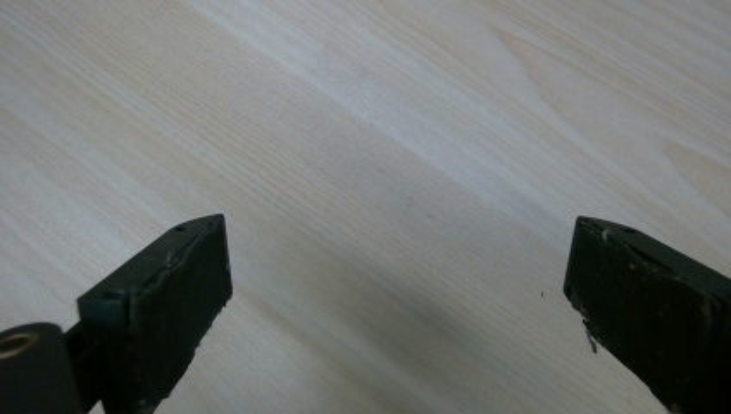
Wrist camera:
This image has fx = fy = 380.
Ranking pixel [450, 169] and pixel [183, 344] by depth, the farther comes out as pixel [450, 169].
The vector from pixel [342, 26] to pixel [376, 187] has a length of 0.075 m.
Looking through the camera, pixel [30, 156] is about 0.150 m away.
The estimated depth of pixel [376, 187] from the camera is 0.150 m.
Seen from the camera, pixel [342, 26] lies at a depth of 0.165 m.
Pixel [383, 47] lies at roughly 0.164 m from the camera.
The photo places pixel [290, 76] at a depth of 0.160 m.
